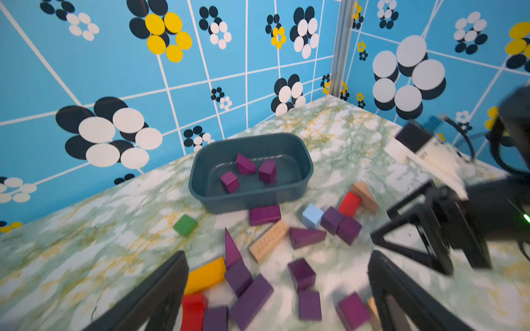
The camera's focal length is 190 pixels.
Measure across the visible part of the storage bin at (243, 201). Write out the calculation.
Real size: about 16.7 cm
Opposite edges: (244, 136), (255, 207)
Size in the image = sqrt((255 - 244)^2 + (207 - 136)^2) = 72 px
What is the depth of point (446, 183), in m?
0.21
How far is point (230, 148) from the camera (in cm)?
45.7
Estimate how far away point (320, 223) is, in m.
0.35
